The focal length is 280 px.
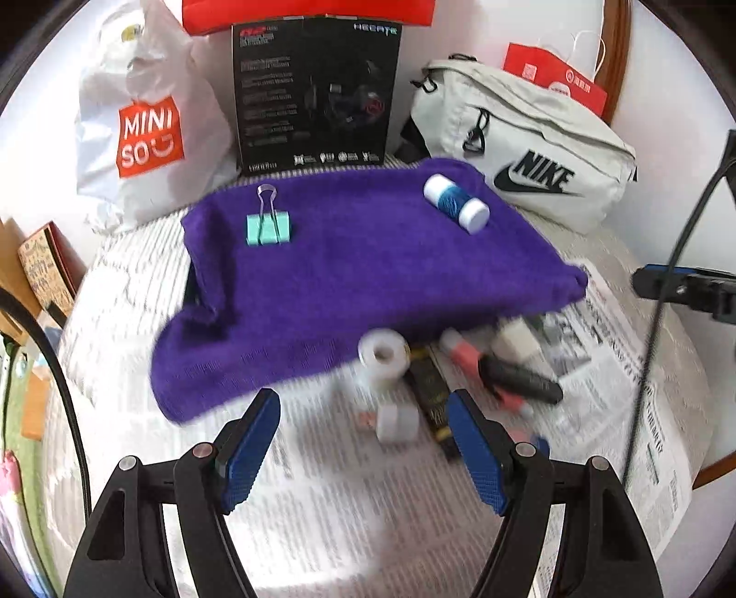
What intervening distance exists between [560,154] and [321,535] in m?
0.478

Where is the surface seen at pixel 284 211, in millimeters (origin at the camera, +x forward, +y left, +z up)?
(281, 86, 116)

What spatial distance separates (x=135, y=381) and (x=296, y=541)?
16.2cm

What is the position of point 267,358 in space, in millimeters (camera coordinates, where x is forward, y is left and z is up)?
(157, 56, -22)

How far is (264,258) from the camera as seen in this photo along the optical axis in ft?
0.784

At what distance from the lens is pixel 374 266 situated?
0.240 metres

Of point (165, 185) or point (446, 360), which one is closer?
point (446, 360)

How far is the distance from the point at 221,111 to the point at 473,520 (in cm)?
46.4

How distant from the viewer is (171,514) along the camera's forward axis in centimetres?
11.2

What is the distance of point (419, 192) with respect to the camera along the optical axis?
31.5 centimetres

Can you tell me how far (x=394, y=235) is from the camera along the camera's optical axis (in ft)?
0.884

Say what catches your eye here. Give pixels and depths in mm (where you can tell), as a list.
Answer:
- white Nike pouch (525,147): 278 mm
- dark flat stick (430,396): 170 mm
- black-and-pink marker (502,373): 162 mm
- white tape roll (384,354): 168 mm
- white Miniso bag (147,124)
- purple towel (350,276): 231 mm

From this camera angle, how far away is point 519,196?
1.078 feet

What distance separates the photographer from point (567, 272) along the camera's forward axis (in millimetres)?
215

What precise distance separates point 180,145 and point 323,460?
0.328m

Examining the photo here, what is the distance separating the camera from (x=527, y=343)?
180 millimetres

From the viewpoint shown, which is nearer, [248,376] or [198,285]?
[248,376]

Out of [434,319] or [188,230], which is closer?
[434,319]
